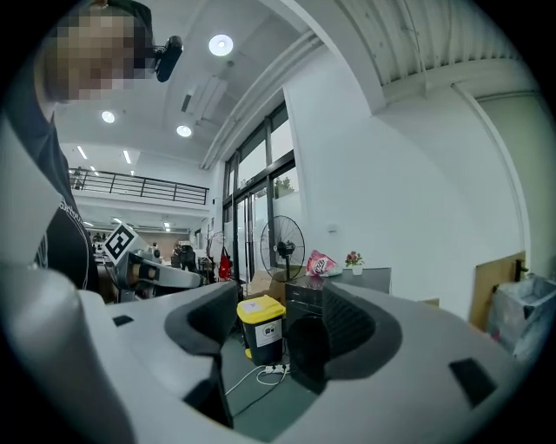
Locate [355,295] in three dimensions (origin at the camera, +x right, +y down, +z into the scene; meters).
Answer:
(0.044, 0.042, 0.061)

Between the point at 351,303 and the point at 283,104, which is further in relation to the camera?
the point at 283,104

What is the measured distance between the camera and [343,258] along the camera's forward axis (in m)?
1.25

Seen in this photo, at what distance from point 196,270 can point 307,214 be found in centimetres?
277.1

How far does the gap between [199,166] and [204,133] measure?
1.41 metres

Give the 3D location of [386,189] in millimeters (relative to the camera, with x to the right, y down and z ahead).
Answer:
(1012, -284, 999)

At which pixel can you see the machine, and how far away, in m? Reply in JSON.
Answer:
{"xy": [301, 300], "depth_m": 0.685}

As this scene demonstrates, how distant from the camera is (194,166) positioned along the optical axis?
14.541 feet

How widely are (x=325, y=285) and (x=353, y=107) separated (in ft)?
6.76

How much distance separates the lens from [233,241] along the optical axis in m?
3.45

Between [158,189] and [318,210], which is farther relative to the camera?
[158,189]

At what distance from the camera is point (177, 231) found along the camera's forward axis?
4903mm

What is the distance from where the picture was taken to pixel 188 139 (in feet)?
11.75

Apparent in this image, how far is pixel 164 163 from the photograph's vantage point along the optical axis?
11.925 ft

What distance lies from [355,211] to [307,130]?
1383 millimetres

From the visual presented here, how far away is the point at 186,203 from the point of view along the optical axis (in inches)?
160.00

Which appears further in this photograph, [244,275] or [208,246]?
[208,246]

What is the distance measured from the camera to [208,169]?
482.7 cm
